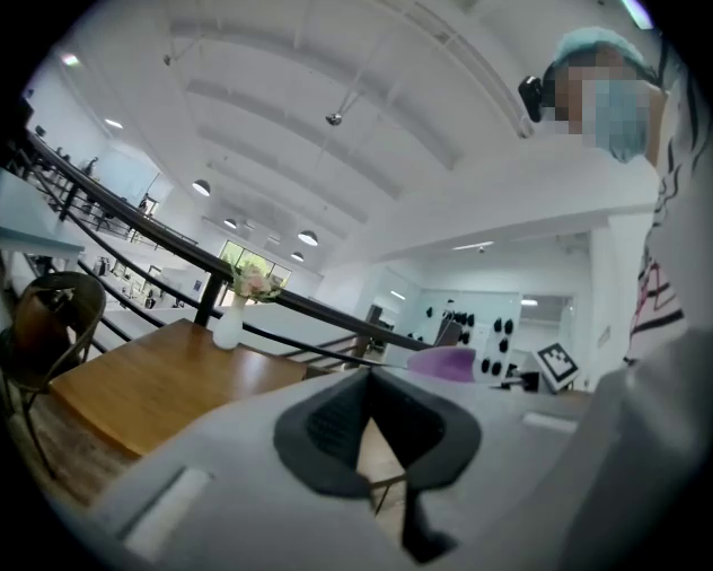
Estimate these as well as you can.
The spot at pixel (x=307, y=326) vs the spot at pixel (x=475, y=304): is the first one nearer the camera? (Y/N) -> Y
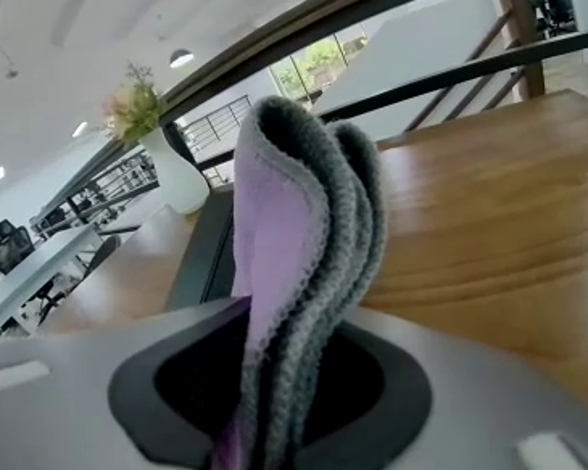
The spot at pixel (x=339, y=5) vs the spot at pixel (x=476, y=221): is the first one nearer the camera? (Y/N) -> N
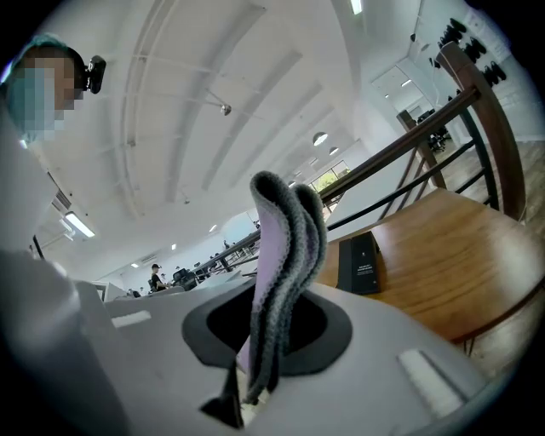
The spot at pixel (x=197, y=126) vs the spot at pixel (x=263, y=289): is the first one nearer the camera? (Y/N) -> N
